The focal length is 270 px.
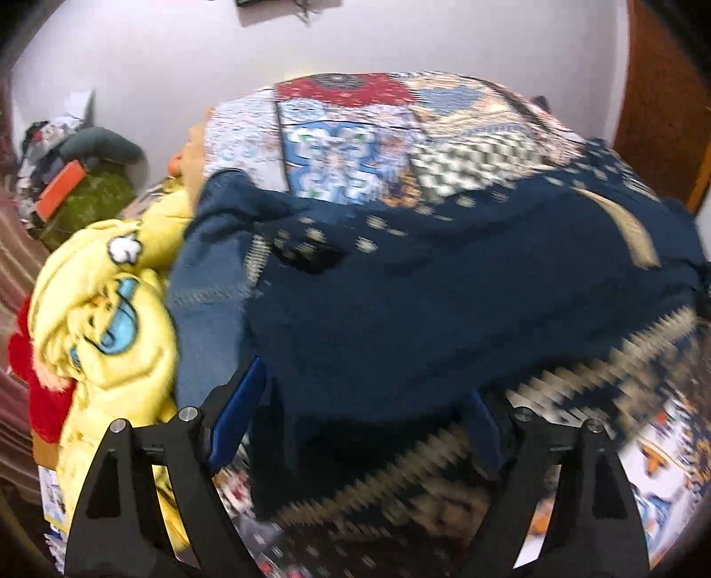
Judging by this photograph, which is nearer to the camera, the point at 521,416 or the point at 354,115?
the point at 521,416

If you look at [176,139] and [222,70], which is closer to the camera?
[222,70]

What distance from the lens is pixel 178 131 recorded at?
36.56 inches

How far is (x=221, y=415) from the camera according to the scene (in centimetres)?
6.9

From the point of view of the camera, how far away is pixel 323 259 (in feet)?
0.610

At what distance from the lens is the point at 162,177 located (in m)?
1.074

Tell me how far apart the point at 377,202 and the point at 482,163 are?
13.3 cm

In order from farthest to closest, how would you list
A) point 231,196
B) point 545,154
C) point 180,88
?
point 180,88 > point 545,154 > point 231,196

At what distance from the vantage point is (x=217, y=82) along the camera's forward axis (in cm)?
81.1

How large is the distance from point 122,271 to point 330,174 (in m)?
0.266

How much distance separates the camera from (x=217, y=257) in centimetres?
23.3

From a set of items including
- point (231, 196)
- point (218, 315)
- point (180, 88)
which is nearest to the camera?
point (218, 315)

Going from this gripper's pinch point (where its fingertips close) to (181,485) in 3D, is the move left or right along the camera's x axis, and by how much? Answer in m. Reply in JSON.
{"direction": "left", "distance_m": 0.040}

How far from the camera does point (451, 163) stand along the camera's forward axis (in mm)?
275

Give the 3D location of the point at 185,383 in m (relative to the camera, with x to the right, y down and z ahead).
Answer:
(-0.125, 0.071, 0.162)

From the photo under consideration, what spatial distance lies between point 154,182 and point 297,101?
1275 millimetres

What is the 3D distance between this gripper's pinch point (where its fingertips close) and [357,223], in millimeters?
99

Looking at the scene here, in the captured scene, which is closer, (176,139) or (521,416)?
(521,416)

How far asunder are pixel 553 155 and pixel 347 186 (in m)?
0.331

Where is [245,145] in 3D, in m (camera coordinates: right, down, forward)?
(-0.139, -0.176, 0.287)

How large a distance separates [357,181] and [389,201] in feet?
0.209

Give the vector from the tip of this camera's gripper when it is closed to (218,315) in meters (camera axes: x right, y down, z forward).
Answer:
(-0.110, -0.012, 0.067)

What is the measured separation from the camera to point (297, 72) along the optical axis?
87.6cm

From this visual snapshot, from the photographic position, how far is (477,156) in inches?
10.48

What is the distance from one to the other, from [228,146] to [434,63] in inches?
46.09

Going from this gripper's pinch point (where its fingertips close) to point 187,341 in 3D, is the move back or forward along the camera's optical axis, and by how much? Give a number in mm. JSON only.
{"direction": "forward", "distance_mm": 48}

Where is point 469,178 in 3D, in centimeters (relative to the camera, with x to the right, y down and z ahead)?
(12.4, -11.9, 26.3)
